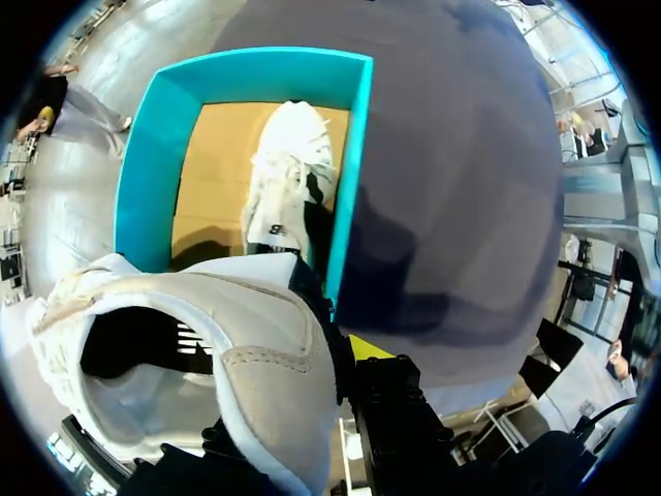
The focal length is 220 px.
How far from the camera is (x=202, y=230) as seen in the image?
31.8cm

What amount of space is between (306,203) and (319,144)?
73 millimetres

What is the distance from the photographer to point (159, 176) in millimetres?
247

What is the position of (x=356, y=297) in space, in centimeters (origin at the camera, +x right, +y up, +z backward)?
(4.5, -7.1, -34.8)

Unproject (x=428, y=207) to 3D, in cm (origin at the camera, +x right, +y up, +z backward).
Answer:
(16.4, 7.6, -33.0)

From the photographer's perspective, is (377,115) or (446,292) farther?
(446,292)

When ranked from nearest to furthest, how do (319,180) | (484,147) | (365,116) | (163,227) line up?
(365,116), (319,180), (163,227), (484,147)

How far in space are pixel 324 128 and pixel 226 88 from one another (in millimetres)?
178

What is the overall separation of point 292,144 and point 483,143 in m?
0.372

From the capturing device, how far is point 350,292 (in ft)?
1.136

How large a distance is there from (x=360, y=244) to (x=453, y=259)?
17.6 cm

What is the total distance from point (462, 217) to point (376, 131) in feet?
0.688

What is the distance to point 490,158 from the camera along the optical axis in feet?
1.041

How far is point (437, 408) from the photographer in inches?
15.94

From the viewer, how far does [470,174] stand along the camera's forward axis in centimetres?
32.2

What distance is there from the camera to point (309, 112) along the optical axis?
0.242 meters

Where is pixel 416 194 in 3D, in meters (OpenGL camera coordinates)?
(0.142, 0.095, -0.326)

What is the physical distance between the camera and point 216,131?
0.961 feet

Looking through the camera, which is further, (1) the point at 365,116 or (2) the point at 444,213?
(2) the point at 444,213

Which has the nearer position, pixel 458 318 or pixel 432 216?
pixel 432 216

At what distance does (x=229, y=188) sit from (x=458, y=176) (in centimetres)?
38.8

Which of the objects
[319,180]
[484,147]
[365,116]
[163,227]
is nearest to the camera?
[365,116]

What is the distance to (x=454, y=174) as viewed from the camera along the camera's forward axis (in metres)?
0.322
